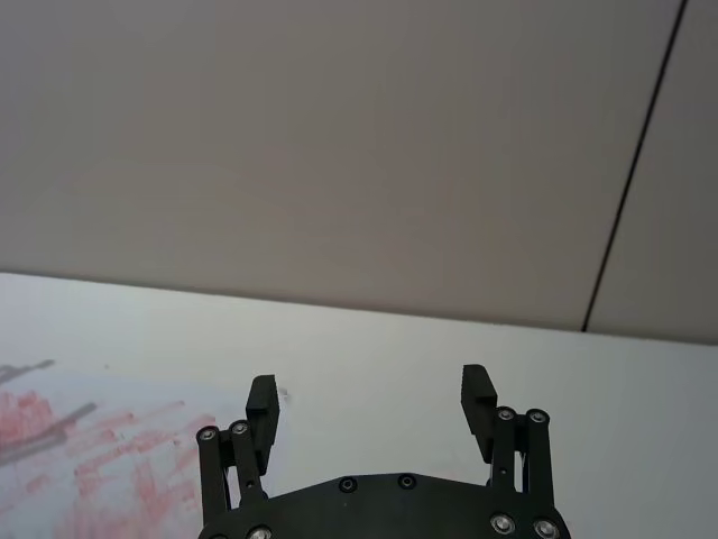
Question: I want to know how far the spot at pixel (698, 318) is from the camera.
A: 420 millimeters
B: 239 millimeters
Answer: A

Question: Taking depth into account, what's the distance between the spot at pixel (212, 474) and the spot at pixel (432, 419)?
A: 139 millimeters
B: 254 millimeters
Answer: B

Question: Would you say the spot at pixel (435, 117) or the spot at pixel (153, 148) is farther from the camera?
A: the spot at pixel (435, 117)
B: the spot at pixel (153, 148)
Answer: B

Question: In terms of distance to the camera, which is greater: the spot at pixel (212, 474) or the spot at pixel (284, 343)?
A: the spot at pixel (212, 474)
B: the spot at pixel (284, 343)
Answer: B

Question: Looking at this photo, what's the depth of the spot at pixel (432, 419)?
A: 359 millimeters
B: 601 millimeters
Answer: A

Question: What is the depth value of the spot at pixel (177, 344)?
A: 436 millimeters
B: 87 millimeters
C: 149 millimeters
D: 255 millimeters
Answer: A

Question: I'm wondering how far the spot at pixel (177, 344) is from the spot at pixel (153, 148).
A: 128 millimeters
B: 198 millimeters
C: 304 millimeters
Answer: B

